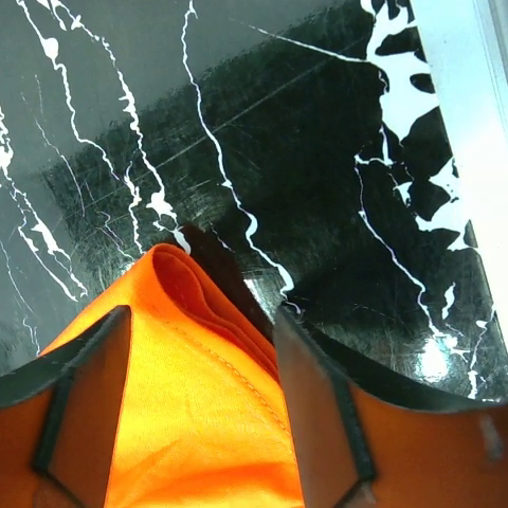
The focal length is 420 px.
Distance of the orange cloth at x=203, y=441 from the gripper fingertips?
0.064 m

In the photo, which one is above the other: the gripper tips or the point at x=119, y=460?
the gripper tips

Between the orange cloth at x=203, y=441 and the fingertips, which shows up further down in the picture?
the orange cloth at x=203, y=441

